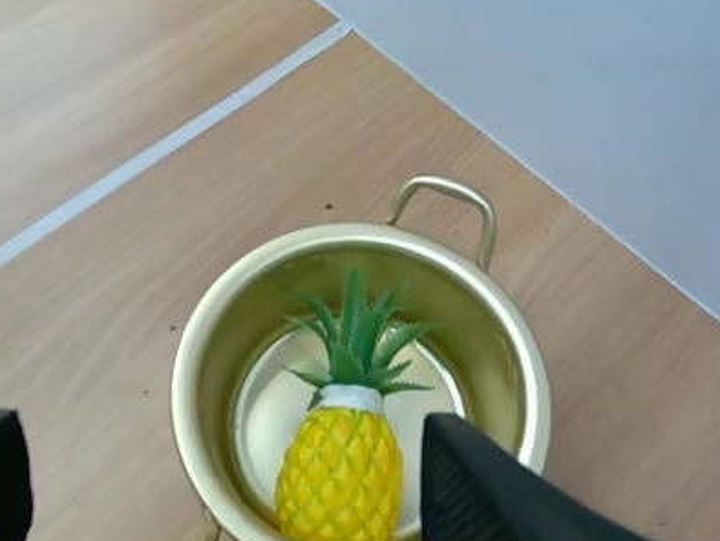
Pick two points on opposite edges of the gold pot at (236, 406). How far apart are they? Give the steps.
Actual span ~ 16.1 cm
Edge pixels: (187, 471), (532, 338)
Span in the image = sqrt((532 - 187)**2 + (471 - 338)**2) = 370 px
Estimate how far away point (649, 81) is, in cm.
34.3
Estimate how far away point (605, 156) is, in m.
0.40
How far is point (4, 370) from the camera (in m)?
0.38
